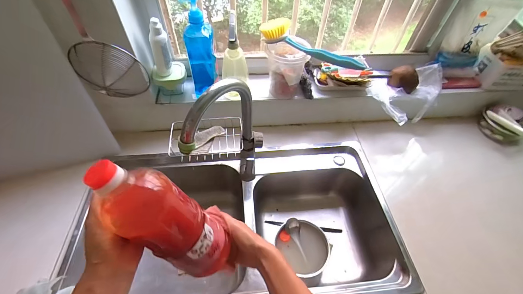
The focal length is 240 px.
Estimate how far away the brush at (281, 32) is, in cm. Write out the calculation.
Edges: (260, 32), (368, 66)
True span parallel to the image plane ≈ 28.7 cm
Span in the image = √((368 − 260)² + (66 − 32)²) = 113 px
Depth = focal length × true span ÷ span in the image = 240 × 28.7 ÷ 113 = 61.0 cm
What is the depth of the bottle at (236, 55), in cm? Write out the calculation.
Edges: (234, 10), (234, 100)
True span parallel to the image plane ≈ 25.2 cm
Span in the image = 100 − 10 = 90 px
Depth = focal length × true span ÷ span in the image = 240 × 25.2 ÷ 90 = 67.2 cm
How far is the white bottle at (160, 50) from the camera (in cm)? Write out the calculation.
Edges: (153, 17), (166, 76)
True span parallel to the image plane ≈ 16.2 cm
Span in the image = √((166 − 153)² + (76 − 17)²) = 60 px
Depth = focal length × true span ÷ span in the image = 240 × 16.2 ÷ 60 = 64.8 cm
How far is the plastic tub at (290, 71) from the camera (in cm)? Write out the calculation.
Edges: (293, 36), (293, 97)
True span parallel to the image plane ≈ 17.9 cm
Span in the image = 97 − 36 = 61 px
Depth = focal length × true span ÷ span in the image = 240 × 17.9 ÷ 61 = 70.4 cm
